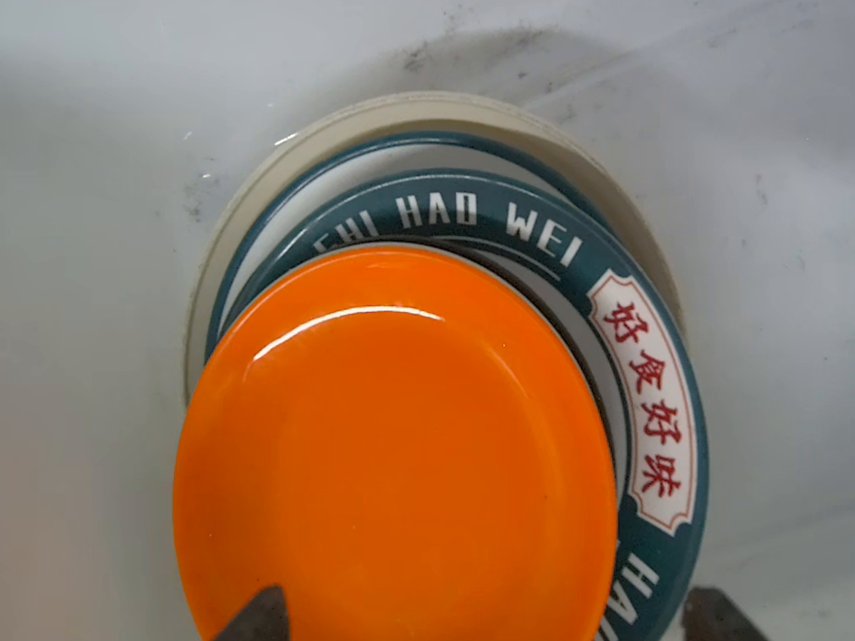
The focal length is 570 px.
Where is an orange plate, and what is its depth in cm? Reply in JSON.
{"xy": [395, 460], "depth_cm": 18.2}
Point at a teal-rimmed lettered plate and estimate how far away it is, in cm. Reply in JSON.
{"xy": [463, 206], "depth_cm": 19.9}
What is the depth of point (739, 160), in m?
0.243
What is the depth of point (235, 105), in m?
0.249
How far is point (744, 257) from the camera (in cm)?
23.9
